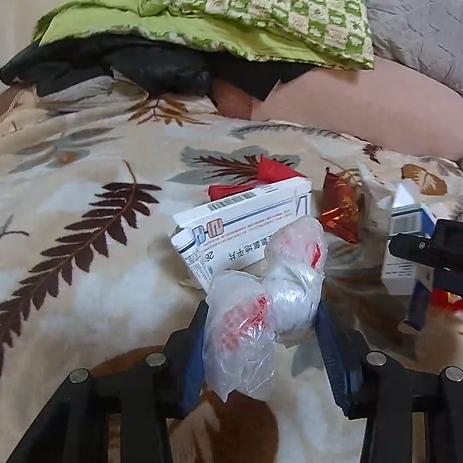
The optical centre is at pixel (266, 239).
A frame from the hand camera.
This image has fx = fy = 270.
Question: What is the position of the small red wrapper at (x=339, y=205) expressed in the camera frame? Axes: x forward, y left, z up. Answer in millimetres.
Answer: (240, -67, 30)

